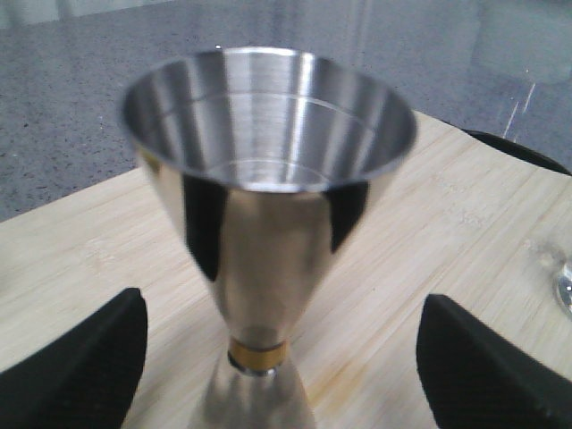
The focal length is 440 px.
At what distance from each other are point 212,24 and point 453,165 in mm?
347

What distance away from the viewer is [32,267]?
0.610ft

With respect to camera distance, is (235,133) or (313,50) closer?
(235,133)

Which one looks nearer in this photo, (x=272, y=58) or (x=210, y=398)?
(x=272, y=58)

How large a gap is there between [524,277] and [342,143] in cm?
16.3

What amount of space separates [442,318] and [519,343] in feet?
0.33

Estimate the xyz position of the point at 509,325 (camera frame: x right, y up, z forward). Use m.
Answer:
(0.092, -0.053, 0.184)

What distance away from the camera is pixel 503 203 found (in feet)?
0.83

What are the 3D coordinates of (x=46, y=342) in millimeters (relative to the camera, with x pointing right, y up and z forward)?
(-86, -52, 159)

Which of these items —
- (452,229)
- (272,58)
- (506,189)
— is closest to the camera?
(272,58)

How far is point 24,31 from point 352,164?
0.48 metres

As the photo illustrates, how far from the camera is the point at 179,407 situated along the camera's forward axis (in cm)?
14.5

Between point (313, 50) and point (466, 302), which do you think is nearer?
point (466, 302)

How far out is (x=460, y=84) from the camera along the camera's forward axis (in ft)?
1.40

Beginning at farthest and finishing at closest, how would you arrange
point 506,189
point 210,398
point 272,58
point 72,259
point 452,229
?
point 506,189, point 452,229, point 72,259, point 210,398, point 272,58

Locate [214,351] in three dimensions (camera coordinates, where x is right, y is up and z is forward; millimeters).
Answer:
(-27, -58, 165)

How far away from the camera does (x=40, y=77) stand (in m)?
0.37

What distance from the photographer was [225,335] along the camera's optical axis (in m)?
0.17

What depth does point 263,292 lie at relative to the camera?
0.07 m

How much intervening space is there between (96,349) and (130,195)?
15.7 centimetres

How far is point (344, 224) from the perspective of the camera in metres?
0.06

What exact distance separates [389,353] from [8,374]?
0.13 m

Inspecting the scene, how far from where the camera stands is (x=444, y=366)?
0.324 feet
